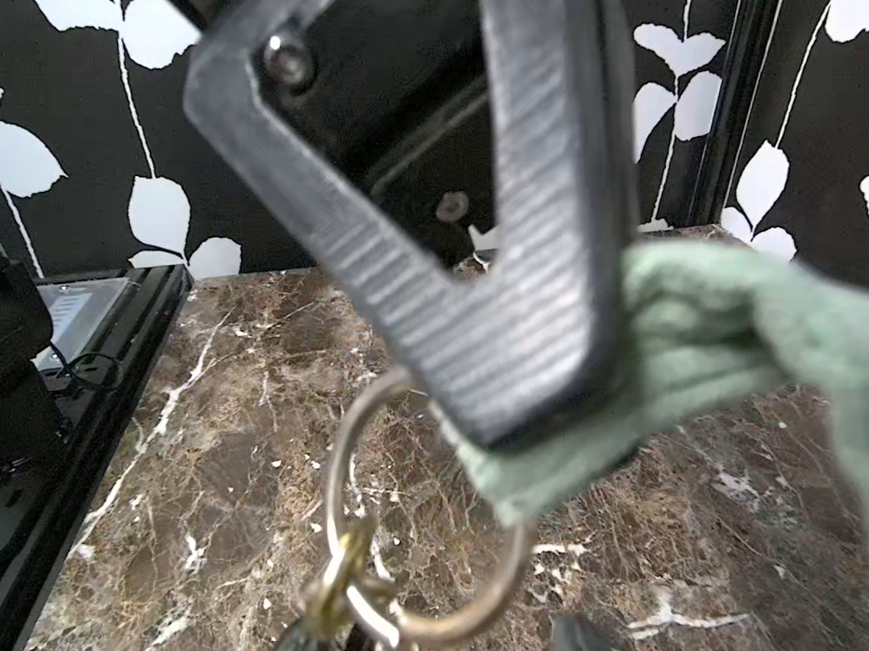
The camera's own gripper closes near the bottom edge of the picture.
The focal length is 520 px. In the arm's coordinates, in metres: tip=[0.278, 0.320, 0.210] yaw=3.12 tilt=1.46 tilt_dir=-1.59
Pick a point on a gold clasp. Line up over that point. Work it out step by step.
Gold clasp: pixel (340, 577)
Going straight down, the gripper lands: below the picture
Gap right in the picture ≈ -0.014 m
Gap up in the picture ≈ -0.005 m (measured in the arm's xy plane; from this camera angle, the point appears above the landing spot)
Picture right, in the arm's axes = (cos(yaw), sin(yaw)) = (cos(3.12), sin(3.12)) = (-1.000, 0.022)
Picture up, in the arm's axes = (-sin(yaw), cos(yaw)) = (-0.022, -1.000)
Move = gap right × picture right + gap up × picture up = -0.014 × (-1.000, 0.022) + (-0.005) × (-0.022, -1.000) = (0.014, 0.005) m
Target = tip + move = (0.278, 0.320) + (0.014, 0.005) = (0.292, 0.325) m
Distance to move = √(0.014² + 0.005²) = 0.015 m
Lined up to begin with (within 0.02 m)? 0.015 < 0.02, so yes
